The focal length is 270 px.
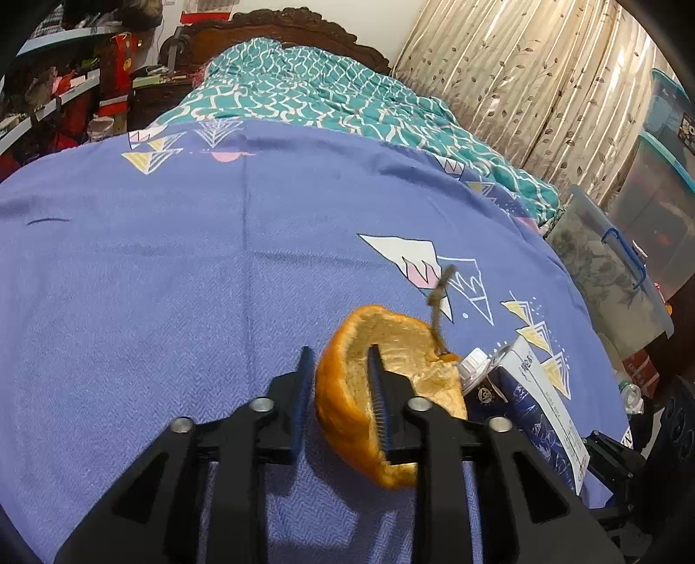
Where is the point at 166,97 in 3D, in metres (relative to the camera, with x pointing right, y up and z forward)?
(-1.016, 1.131, 0.981)

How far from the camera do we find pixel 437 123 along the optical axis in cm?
106.8

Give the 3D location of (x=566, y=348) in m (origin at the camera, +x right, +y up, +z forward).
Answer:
(0.288, -0.073, 0.245)

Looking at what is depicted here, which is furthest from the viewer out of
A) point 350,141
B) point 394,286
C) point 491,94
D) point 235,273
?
point 491,94

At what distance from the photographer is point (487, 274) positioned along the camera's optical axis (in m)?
0.28

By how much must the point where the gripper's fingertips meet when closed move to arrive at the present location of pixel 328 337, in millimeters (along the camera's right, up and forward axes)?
(-7, 8, 27)

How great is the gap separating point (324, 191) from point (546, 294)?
346 millimetres

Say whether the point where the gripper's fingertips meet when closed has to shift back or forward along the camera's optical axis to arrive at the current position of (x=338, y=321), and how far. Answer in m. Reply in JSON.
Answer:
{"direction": "forward", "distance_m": 0.037}

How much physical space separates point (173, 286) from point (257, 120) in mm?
354

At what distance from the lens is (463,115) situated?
1279 mm

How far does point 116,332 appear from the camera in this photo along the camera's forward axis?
0.11m

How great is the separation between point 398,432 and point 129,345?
0.14 metres

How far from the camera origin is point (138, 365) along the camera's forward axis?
0.10 m

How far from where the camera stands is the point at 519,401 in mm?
111

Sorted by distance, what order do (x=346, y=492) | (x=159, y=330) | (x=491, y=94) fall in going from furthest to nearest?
(x=491, y=94) → (x=159, y=330) → (x=346, y=492)

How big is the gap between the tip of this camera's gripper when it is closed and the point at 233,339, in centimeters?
5.9

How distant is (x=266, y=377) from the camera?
0.13 m

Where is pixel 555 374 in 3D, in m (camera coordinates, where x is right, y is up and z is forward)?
(0.226, -0.087, 0.203)

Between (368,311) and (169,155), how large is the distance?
0.32m

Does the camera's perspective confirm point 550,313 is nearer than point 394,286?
No

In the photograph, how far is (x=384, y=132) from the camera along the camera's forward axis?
587 millimetres

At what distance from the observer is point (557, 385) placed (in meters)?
0.19

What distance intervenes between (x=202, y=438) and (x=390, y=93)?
1985 mm

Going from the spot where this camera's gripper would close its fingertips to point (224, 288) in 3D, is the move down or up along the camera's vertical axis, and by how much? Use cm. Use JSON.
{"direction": "up", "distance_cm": 3.7}

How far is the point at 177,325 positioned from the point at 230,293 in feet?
0.13

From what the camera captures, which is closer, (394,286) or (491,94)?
(394,286)

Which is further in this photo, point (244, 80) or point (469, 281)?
point (244, 80)
